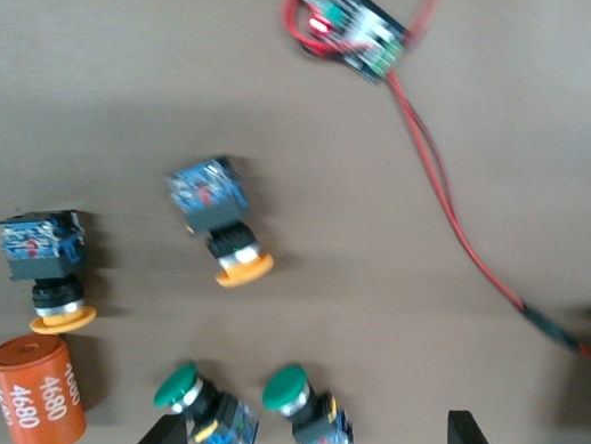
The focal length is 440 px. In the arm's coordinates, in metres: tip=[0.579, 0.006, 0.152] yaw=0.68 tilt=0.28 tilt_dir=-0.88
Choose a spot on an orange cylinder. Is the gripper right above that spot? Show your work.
Orange cylinder: at (31, 369)
Where the gripper would land: (331, 260)
Gap right in the picture ~ -0.206 m
Gap up in the picture ~ -0.060 m
Picture right, in the arm's axes = (cos(yaw), sin(yaw)) = (cos(0.68), sin(0.68)) = (0.778, 0.629)
Picture up, in the arm's axes = (-sin(yaw), cos(yaw)) = (-0.629, 0.778)
Move = gap right * picture right + gap up * picture up = -0.206 * (0.778, 0.629) + (-0.060) * (-0.629, 0.778) = (-0.123, -0.176) m
Target = tip + move = (0.579, 0.006) + (-0.123, -0.176) = (0.456, -0.170) m
Distance to move = sqrt((-0.123)**2 + (-0.176)**2) = 0.215 m
Lined up (within 0.02 m)? 0.215 >= 0.02, so no
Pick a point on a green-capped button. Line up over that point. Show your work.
Green-capped button: at (288, 384)
Where the gripper would land: (331, 260)
Gap right in the picture ~ -0.036 m
Gap up in the picture ~ -0.091 m
Picture right, in the arm's axes = (cos(yaw), sin(yaw)) = (cos(0.68), sin(0.68)) = (0.778, 0.629)
Picture up, in the arm's axes = (-sin(yaw), cos(yaw)) = (-0.629, 0.778)
Move = gap right * picture right + gap up * picture up = -0.036 * (0.778, 0.629) + (-0.091) * (-0.629, 0.778) = (0.029, -0.093) m
Target = tip + move = (0.579, 0.006) + (0.029, -0.093) = (0.608, -0.087) m
Distance to move = sqrt(0.029**2 + (-0.093)**2) = 0.097 m
Lined up already (within 0.02 m)? 0.097 >= 0.02, so no
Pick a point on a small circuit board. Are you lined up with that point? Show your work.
Small circuit board: at (356, 24)
Where the gripper would land: (331, 260)
Gap right in the picture ~ 0.018 m
Gap up in the picture ~ 0.148 m
Picture right, in the arm's axes = (cos(yaw), sin(yaw)) = (cos(0.68), sin(0.68)) = (0.778, 0.629)
Picture up, in the arm's axes = (-sin(yaw), cos(yaw)) = (-0.629, 0.778)
Move = gap right * picture right + gap up * picture up = 0.018 * (0.778, 0.629) + 0.148 * (-0.629, 0.778) = (-0.079, 0.126) m
Target = tip + move = (0.579, 0.006) + (-0.079, 0.126) = (0.500, 0.132) m
Distance to move = sqrt((-0.079)**2 + 0.126**2) = 0.149 m
Lined up (within 0.02 m)? 0.149 >= 0.02, so no
